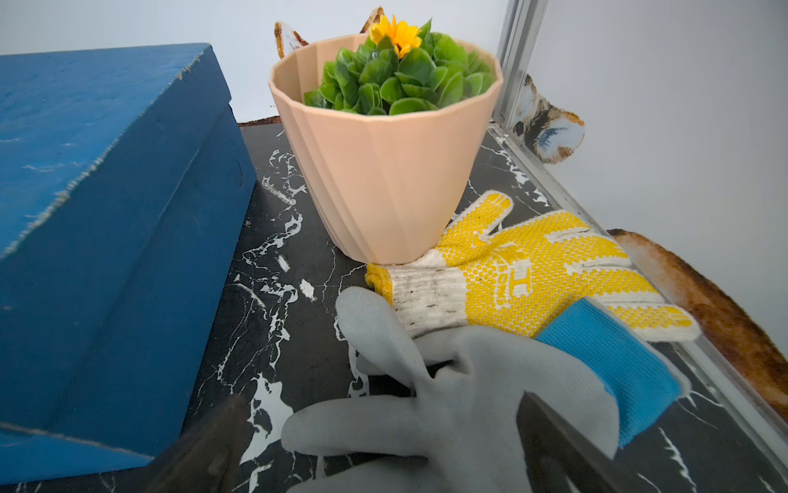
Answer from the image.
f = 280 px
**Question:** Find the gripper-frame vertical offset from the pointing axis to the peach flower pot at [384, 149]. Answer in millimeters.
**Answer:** up by 69 mm

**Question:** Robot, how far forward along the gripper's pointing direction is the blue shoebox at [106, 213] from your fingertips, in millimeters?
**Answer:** about 49 mm

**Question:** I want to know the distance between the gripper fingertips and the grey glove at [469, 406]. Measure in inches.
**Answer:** about 2.4 in

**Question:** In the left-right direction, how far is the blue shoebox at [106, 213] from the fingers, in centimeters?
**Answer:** left by 12.0 cm

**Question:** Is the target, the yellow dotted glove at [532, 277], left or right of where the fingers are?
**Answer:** right

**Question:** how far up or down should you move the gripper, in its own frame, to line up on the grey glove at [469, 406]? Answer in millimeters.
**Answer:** down by 36 mm

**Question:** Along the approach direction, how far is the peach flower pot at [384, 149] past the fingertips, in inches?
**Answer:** about 3.0 in

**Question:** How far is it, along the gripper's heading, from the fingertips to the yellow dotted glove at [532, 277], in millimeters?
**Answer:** about 106 mm

